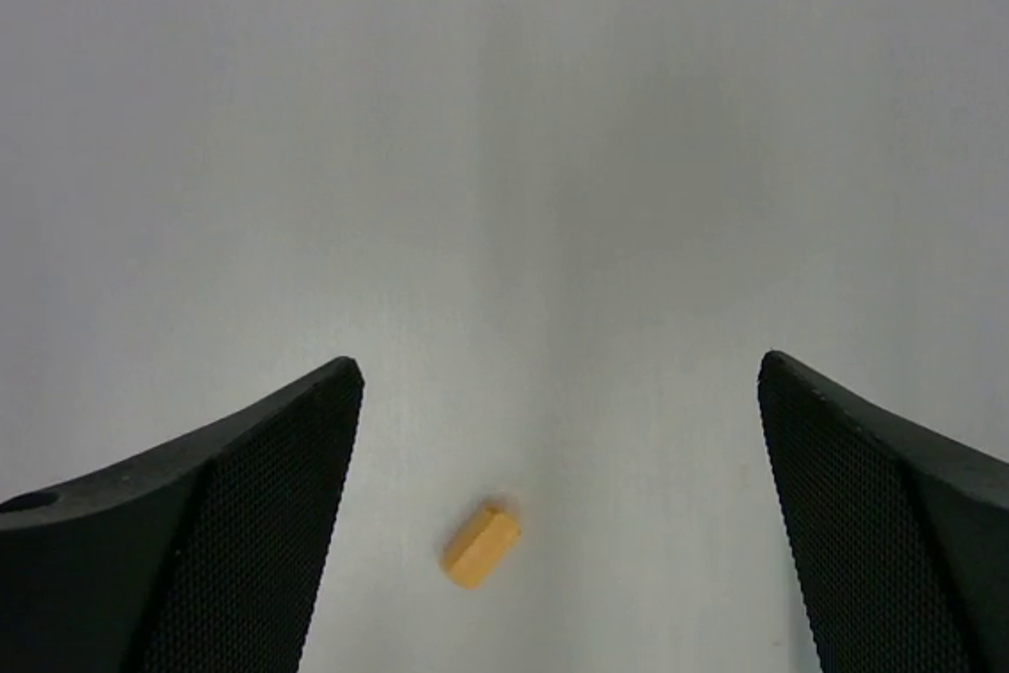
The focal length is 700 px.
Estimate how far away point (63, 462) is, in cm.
34.0
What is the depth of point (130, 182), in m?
0.338
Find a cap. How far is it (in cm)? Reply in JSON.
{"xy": [481, 543], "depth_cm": 35.1}
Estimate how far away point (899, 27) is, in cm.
38.2
